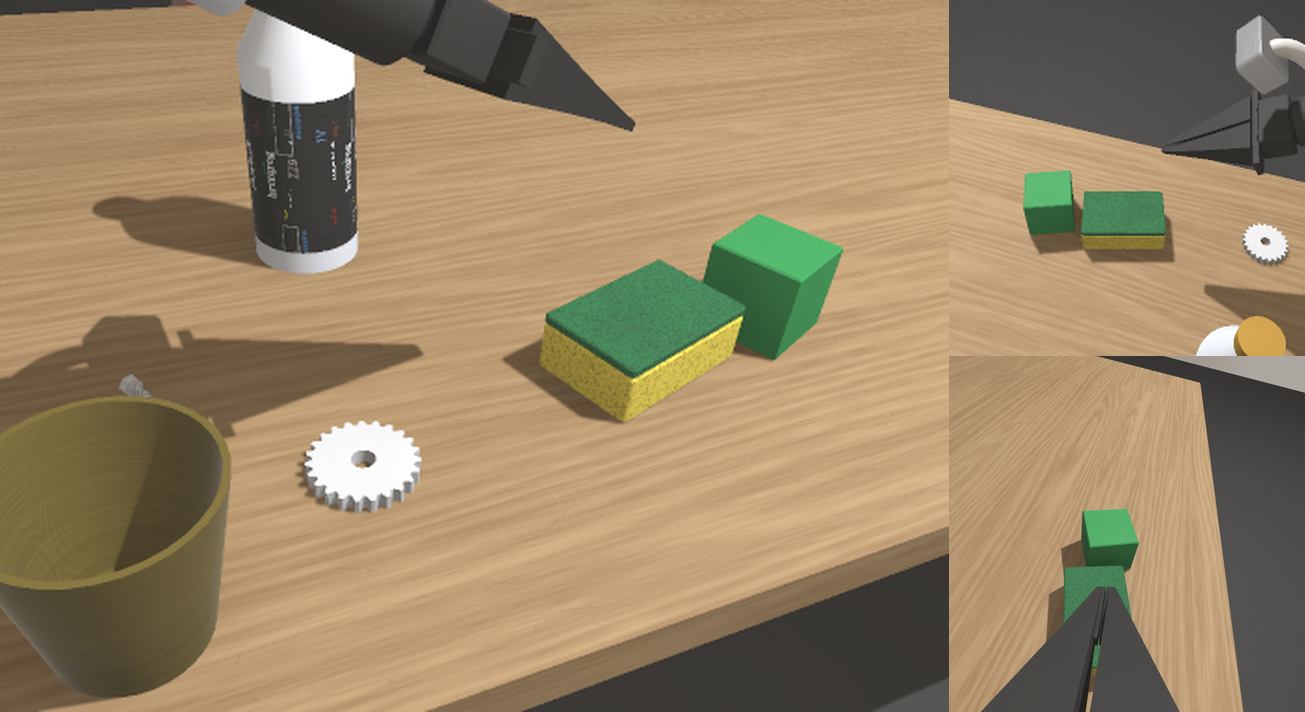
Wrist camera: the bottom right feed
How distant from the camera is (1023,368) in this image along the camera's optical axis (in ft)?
2.328

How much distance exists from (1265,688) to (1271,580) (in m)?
0.489

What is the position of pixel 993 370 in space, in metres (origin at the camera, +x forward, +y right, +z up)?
(0.662, -0.369, 0.452)

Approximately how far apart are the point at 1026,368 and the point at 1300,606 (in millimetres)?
1399

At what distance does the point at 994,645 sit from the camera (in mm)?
231

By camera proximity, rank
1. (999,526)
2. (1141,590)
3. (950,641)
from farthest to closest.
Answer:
(999,526), (1141,590), (950,641)

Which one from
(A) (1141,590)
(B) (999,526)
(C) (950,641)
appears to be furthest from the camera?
(B) (999,526)

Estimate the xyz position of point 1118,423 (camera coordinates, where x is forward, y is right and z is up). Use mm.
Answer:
(585, -21, 272)

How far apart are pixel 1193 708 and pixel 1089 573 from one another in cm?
16.3

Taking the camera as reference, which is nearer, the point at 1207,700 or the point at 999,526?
the point at 1207,700

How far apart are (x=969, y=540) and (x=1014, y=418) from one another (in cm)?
33.9

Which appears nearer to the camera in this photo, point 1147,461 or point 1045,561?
point 1045,561

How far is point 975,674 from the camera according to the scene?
8.40 inches

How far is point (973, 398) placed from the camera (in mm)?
539

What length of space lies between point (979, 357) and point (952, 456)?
0.521 meters

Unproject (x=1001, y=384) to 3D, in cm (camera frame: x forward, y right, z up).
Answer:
(61.4, -32.4, 38.5)

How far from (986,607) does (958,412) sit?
0.451 metres

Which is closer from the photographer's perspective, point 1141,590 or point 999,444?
point 1141,590

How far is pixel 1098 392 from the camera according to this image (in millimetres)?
691

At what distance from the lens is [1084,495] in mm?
392

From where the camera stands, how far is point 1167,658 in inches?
9.85

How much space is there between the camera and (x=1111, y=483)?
42.5 cm

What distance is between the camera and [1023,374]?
0.680 m
